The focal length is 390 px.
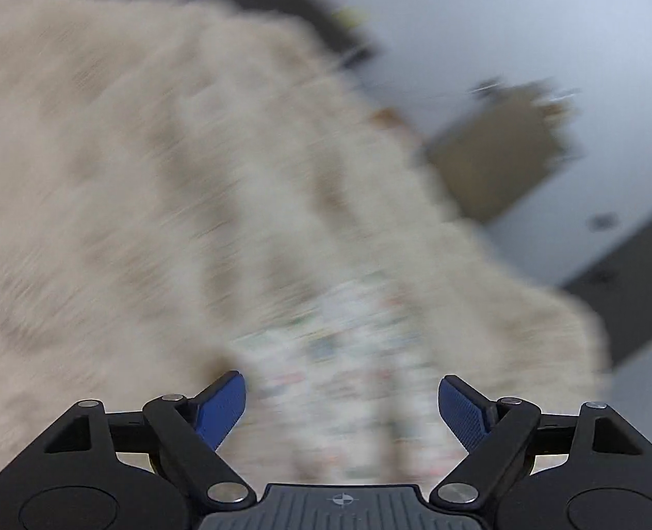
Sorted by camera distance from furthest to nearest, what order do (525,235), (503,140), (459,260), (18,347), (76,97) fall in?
1. (525,235)
2. (503,140)
3. (459,260)
4. (76,97)
5. (18,347)

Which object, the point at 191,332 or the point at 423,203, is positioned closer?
the point at 191,332

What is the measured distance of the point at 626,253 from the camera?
177.9 cm

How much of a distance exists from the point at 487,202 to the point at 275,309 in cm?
142.3

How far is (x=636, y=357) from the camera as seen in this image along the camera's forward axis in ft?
6.550

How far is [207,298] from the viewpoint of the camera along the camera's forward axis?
0.758 ft

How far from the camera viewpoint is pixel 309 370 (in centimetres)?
25.0

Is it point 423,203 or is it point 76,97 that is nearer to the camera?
point 76,97

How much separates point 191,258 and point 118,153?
92mm

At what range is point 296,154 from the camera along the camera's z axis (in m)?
0.462

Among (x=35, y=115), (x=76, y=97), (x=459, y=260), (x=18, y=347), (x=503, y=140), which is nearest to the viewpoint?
(x=18, y=347)

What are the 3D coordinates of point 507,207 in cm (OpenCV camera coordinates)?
(73.8, -24.5, 147.4)

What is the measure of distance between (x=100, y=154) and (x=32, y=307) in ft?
0.400

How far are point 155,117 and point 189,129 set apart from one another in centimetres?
3.3

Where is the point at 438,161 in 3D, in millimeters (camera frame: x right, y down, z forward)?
(438, -414, 1470)

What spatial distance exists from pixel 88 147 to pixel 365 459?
26.6 cm

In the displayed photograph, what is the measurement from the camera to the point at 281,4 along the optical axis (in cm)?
160.1

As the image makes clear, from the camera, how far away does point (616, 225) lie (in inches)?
68.59

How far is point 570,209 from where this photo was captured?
1785mm

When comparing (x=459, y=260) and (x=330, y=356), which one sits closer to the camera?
(x=330, y=356)

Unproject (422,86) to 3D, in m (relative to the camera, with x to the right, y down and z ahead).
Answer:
(0.459, -0.880, 1.732)

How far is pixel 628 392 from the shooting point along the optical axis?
6.222 feet

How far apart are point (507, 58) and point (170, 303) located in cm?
197.0
